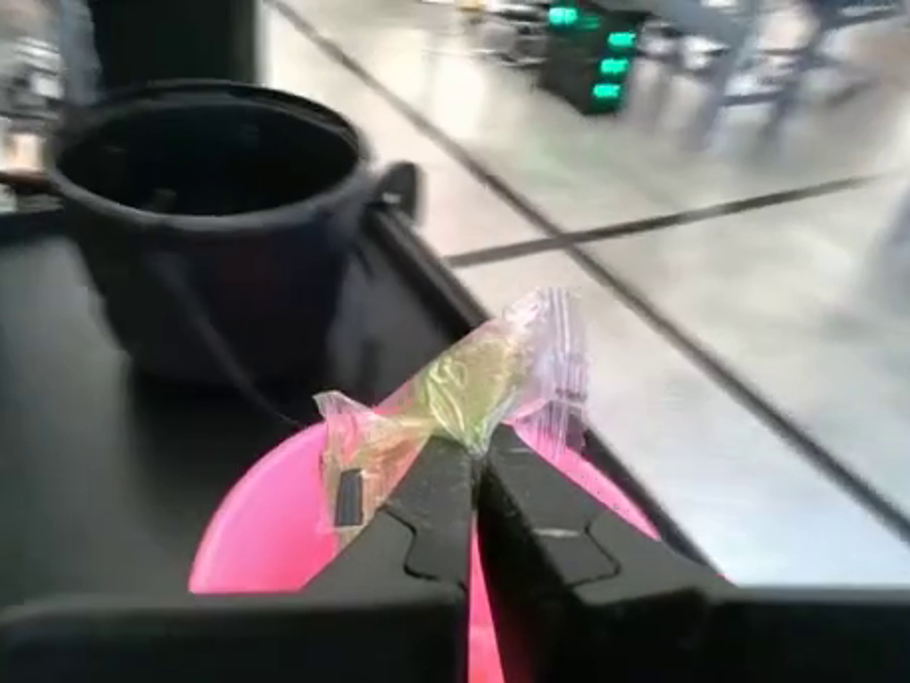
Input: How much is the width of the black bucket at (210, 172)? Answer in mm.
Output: I'd estimate 149 millimetres.
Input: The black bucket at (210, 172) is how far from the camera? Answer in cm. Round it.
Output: I'd estimate 43 centimetres.
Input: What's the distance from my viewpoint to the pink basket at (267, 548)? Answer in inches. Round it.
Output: 9 inches from the camera.
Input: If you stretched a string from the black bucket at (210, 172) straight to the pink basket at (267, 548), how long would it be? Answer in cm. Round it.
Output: 30 centimetres or so.
